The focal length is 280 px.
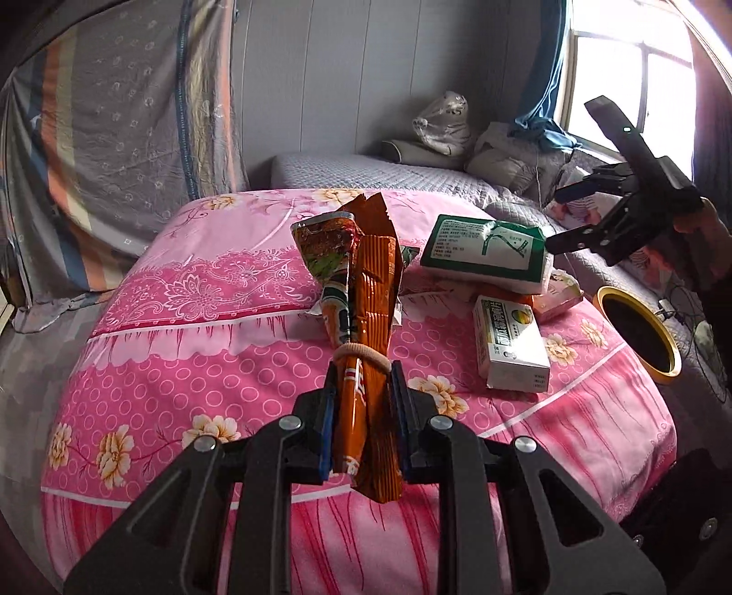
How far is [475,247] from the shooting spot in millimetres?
306

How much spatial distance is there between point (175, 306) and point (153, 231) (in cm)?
127.4

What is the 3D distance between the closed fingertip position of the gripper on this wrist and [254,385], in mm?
119

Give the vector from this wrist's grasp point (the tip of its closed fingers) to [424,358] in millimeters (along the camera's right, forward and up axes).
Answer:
(52, 114, -20)

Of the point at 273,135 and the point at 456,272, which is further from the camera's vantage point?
the point at 273,135

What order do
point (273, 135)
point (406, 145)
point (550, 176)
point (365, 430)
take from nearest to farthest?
point (365, 430), point (550, 176), point (273, 135), point (406, 145)

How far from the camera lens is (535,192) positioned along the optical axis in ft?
4.74

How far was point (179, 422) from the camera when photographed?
0.529 ft

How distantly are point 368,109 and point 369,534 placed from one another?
7.067 feet

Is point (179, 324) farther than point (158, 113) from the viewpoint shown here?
No

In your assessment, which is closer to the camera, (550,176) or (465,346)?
(465,346)

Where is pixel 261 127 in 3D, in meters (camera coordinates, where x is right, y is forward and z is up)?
(-0.685, 1.503, 1.106)

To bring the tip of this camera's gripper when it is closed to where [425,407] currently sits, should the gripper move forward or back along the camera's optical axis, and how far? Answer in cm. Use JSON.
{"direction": "back", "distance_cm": 4.1}

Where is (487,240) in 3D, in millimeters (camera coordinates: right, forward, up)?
(140, 300, 66)

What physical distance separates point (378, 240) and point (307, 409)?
0.278 feet

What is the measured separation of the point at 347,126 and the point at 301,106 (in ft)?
1.21

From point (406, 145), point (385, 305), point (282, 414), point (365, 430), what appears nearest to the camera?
point (365, 430)

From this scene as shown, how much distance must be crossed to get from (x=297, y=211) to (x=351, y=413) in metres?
0.46

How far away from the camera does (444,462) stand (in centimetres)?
6.5

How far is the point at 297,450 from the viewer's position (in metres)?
0.07

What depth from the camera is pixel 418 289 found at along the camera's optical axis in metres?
0.34

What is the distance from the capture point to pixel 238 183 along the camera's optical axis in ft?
4.21

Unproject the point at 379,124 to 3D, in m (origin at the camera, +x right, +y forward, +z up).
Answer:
(0.103, 1.787, 1.267)

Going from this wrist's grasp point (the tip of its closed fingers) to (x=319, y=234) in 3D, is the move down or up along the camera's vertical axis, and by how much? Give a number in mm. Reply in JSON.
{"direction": "up", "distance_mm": 67}

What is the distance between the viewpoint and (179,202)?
3.655 feet

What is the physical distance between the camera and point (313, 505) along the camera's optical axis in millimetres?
135

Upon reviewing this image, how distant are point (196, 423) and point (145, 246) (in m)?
1.47
